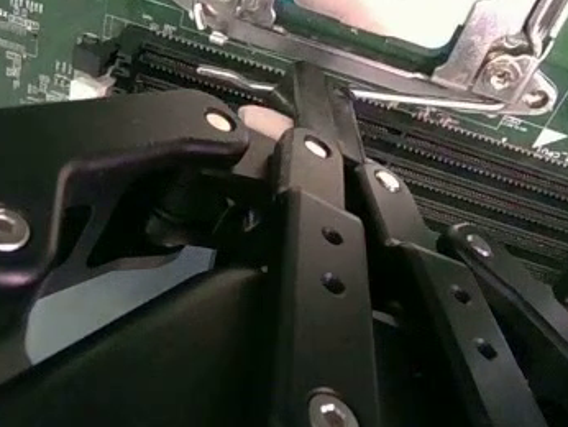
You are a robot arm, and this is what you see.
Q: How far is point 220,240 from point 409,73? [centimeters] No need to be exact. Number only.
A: 7
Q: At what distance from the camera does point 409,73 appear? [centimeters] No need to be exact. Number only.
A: 16
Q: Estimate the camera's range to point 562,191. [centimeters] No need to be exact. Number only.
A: 18
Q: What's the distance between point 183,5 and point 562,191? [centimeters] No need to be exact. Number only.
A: 11
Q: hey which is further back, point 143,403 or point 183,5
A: point 183,5
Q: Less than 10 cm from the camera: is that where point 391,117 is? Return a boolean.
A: False
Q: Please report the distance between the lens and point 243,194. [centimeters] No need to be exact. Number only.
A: 11
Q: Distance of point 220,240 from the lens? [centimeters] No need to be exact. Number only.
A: 11
